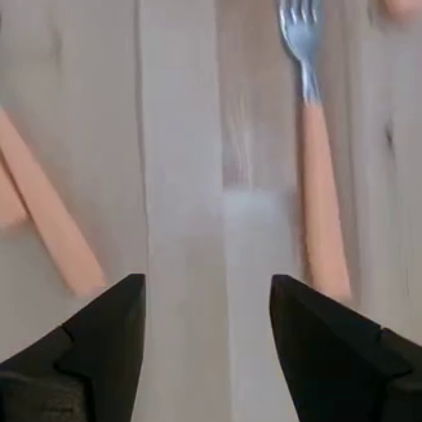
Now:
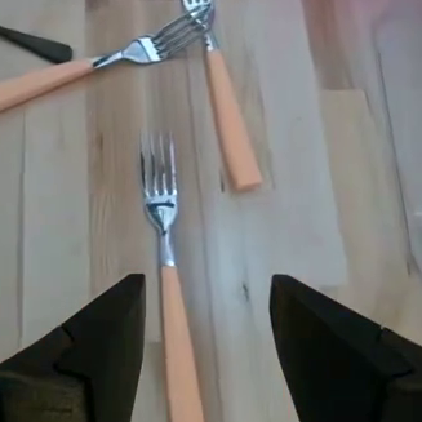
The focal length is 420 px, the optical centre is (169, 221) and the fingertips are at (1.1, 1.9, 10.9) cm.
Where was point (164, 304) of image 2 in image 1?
[304, 148]
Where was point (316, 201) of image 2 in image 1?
out of view
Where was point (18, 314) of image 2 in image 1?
[140, 153]
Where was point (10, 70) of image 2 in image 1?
out of view
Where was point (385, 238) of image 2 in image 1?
out of view
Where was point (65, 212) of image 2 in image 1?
[189, 33]
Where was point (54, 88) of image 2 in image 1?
out of view
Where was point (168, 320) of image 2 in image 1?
[309, 167]
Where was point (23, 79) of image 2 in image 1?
out of view
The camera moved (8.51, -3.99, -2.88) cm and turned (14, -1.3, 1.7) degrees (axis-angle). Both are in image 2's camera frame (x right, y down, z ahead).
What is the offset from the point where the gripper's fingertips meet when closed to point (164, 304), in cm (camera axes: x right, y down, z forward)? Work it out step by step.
Match in image 1: (304, 148)
Lens distortion: small
Corrected for the turn = (304, 148) rotated by (-14, 1.3, -1.7) degrees = (312, 247)
Parallax in x = 312 - 164 = 148 px
Pixels from centre = 312 - 169 = 143 px
Depth = (focal length × move right - pixels from centre × move ahead) / parallax = (420 × 8.51 - 143 × (-2.88)) / 148 = (3574.2 - (-411.84)) / 148 = 3986.04 / 148 = 26.9 cm
Right of the camera = (x - centre x) × depth / focal length = (164 - 169) × 26.9 / 420 = -0.3 cm
Down from the camera = (y - centre y) × depth / focal length = (304 - 221) × 26.9 / 420 = 5.3 cm
Offset = (right, down, depth) - fingertips = (-0.3, 5.3, 26.9) - (1.1, 1.9, 10.9) = (-1.4, 3.4, 16.0) cm
Between the fingers? no
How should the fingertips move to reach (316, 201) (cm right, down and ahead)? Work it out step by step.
Match in image 1: out of view, so can't triangulate
Depth by eye ≈ 29.7 cm
Right of the camera = (x - centre x) × depth / focal length = (316 - 169) × 29.7 / 420 = 10.4 cm
Down from the camera = (y - centre y) × depth / focal length = (201 - 221) × 29.7 / 420 = -1.4 cm
Offset = (right, down, depth) - fingertips = (10.4, -1.4, 29.7) - (1.1, 1.9, 10.9) = (9.3, -3.3, 18.8) cm
Between the fingers? no
